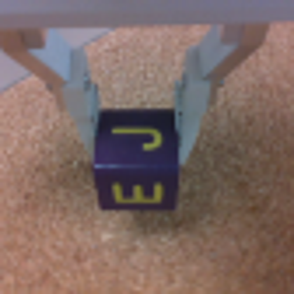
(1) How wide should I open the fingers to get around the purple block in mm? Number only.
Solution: 34
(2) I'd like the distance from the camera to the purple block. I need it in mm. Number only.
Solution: 154
